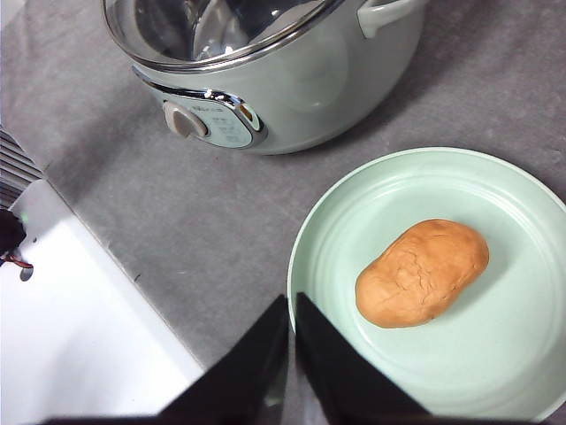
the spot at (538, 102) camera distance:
31.2 cm.
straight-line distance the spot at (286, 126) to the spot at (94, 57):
37.6 cm.
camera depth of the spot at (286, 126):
31.0 cm.
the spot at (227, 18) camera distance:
41.2 cm.
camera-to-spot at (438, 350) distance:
27.4 cm.
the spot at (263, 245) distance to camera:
35.4 cm.
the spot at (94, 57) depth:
54.2 cm.
